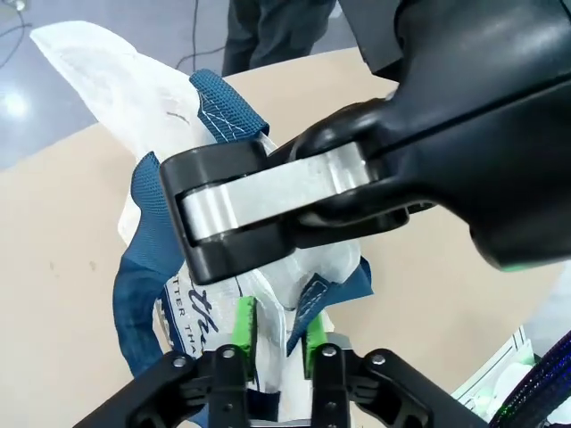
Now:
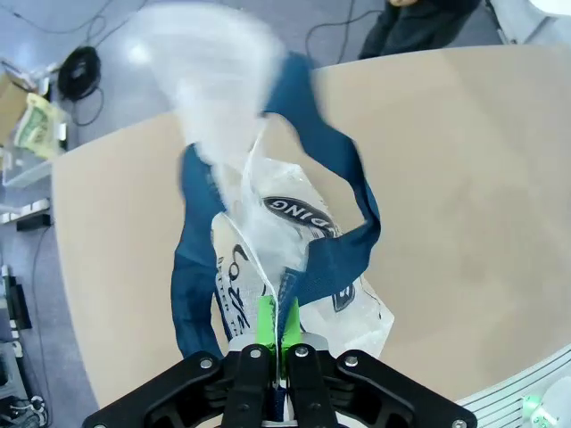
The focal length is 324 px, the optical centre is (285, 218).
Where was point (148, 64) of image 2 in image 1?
[17, 115]
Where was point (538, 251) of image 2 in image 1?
[453, 251]
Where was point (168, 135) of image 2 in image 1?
[15, 193]
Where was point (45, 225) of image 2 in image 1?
out of view
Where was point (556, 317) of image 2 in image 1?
[488, 314]
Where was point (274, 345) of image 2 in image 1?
on the gripper
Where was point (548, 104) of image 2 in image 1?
hidden
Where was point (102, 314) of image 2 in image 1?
out of view
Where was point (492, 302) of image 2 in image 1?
[413, 319]
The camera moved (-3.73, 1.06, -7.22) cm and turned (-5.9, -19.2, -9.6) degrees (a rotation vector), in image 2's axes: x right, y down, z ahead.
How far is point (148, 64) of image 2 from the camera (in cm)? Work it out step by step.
In image 1: (17, 115)
Lens distortion: too large to triangulate
Depth ≈ 155.3 cm
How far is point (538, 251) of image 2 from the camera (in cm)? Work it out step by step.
In image 1: (453, 251)
Lens distortion: too large to triangulate
Depth ≈ 43.0 cm
